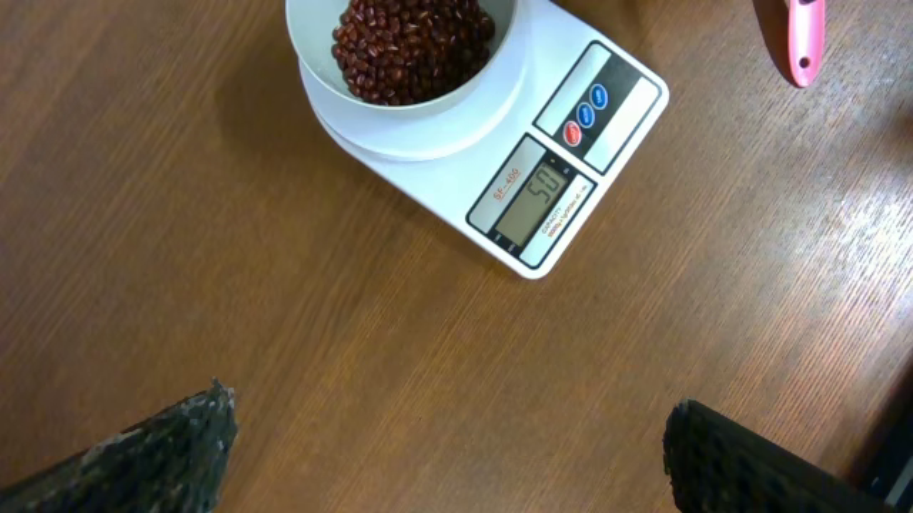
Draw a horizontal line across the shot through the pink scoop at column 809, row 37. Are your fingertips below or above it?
below

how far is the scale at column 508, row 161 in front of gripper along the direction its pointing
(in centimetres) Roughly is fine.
22 cm

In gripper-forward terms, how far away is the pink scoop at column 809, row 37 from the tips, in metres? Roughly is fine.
0.27 m

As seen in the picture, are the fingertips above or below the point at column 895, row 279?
below

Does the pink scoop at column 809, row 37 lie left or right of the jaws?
right

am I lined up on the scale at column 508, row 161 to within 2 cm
no

